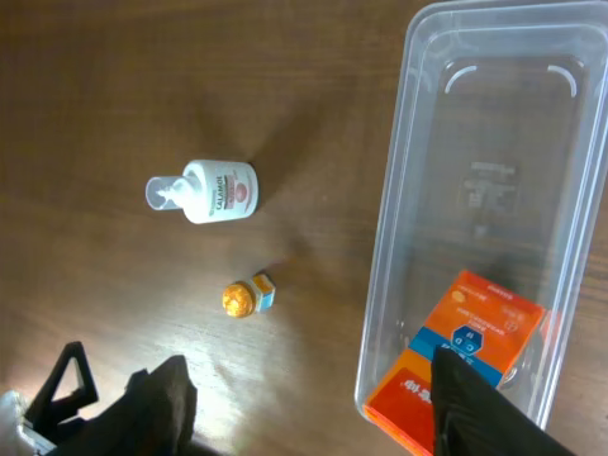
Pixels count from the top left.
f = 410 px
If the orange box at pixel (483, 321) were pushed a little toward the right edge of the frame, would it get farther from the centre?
yes

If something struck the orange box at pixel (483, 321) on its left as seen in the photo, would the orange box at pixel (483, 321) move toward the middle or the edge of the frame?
the edge

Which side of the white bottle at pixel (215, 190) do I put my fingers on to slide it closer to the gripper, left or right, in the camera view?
left

